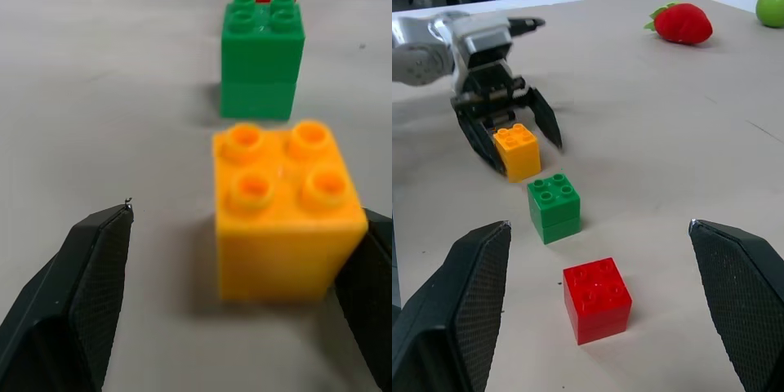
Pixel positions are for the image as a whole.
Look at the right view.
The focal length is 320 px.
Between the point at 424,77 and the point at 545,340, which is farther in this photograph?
the point at 424,77

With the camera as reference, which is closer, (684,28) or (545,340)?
(545,340)

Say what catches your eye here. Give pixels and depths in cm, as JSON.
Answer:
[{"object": "red cube", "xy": [598, 298], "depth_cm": 18.0}]

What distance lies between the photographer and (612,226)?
0.890ft

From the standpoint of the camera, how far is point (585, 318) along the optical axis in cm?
17.8

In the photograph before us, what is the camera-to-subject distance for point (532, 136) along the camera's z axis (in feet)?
0.954

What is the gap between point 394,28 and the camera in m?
0.303

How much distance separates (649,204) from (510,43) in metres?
0.187

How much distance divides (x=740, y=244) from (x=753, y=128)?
36.7cm

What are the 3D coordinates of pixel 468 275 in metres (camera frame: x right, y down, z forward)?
(-0.025, 0.016, 0.065)

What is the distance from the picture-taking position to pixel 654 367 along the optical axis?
192 millimetres

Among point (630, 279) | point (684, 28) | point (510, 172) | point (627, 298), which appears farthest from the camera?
point (684, 28)

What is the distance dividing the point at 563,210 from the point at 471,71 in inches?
6.77

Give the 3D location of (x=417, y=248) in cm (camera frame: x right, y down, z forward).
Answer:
(-13.2, 4.1, 24.3)

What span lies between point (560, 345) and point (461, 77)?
25.7 centimetres

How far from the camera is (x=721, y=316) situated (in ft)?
0.282

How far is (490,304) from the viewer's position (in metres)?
0.077

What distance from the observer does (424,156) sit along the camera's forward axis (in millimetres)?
325
